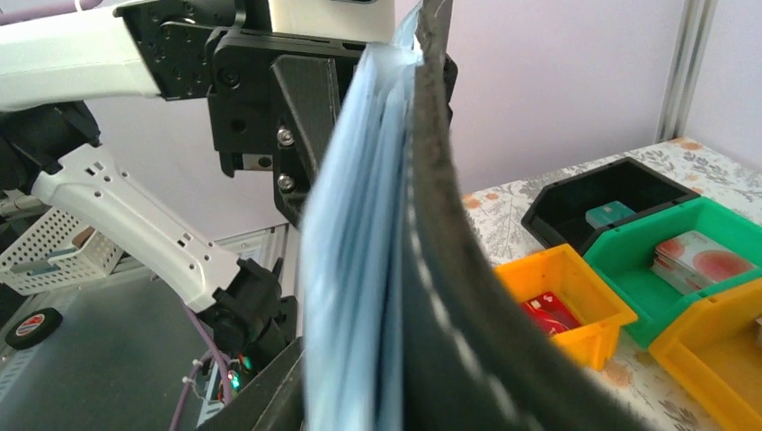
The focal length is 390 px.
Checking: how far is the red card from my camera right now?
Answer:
47 cm.
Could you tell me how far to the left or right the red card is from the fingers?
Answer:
19 cm right.
